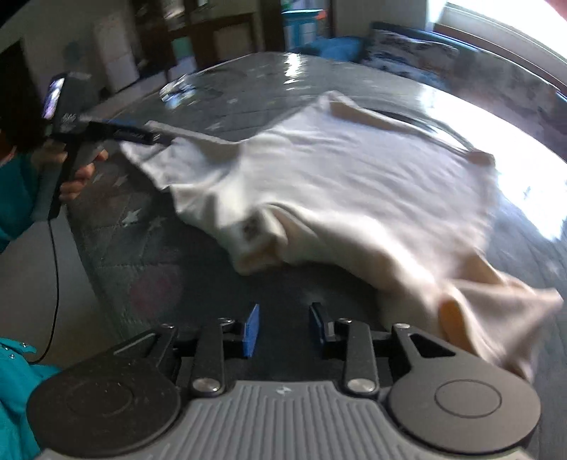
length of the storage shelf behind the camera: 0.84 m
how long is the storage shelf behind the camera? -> the storage shelf is 0.84 m long.
In this picture, how far from the camera is the cream soft-knit shirt @ (340, 177)? In mm, please. -> 265mm.
What is the distance between the cream soft-knit shirt @ (340, 177) and the spot at pixel (227, 126), measured point to point? In mm, please. -> 200mm.
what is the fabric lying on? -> a dark grey or black tabletop
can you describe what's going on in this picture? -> a light beige piece of fabric is spread out with some folds on a dark table, with gripper jaws along the bottom edge. on the left, someone in teal sleeves is holding a dark handheld device near the fabric. there's some furniture blurred in the background.
Give the depth of the spot at pixel (167, 344) relative to the camera. In mm, please. -> 73mm.
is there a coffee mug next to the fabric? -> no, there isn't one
